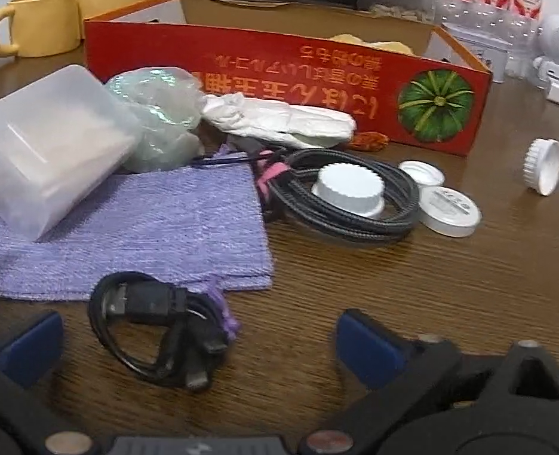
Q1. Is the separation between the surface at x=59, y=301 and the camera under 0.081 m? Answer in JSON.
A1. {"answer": false}

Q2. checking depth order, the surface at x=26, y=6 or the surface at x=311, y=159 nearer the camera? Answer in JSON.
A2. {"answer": "surface at x=311, y=159"}

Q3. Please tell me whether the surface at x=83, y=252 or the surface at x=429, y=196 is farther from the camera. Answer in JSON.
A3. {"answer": "surface at x=429, y=196"}

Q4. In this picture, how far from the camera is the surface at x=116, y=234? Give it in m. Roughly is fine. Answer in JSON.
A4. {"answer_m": 0.20}

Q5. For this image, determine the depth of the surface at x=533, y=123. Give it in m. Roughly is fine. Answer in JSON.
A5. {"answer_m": 0.45}

